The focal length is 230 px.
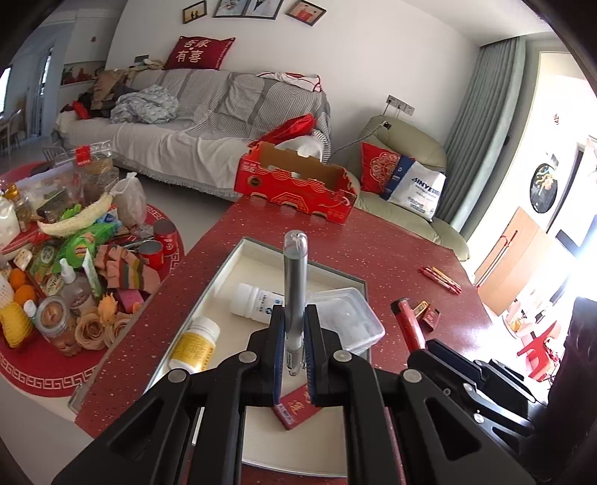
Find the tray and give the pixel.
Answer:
(358, 283)

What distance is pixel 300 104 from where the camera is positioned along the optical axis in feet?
4.730

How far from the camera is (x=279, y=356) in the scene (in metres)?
0.083

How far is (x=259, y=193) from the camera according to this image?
1.762 ft

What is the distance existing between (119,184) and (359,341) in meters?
0.705

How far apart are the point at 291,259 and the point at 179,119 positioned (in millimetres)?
1971

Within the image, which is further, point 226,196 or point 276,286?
point 226,196

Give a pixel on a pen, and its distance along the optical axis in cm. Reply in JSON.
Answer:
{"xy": [294, 283], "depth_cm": 9.7}

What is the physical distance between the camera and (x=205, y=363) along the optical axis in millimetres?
185

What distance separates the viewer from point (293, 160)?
690 millimetres

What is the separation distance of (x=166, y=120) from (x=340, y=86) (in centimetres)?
143.6

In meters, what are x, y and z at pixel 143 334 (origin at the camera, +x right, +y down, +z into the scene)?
(-0.169, 0.090, 0.208)

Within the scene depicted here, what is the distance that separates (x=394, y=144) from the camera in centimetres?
143.1

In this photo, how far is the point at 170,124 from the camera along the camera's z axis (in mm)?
1316

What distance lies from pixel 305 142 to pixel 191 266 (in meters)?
0.966

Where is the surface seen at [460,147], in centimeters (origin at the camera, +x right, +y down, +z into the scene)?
(135.7, -86.9, 132.7)

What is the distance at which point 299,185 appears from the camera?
1.691 feet

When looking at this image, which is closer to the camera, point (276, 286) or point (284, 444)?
point (284, 444)
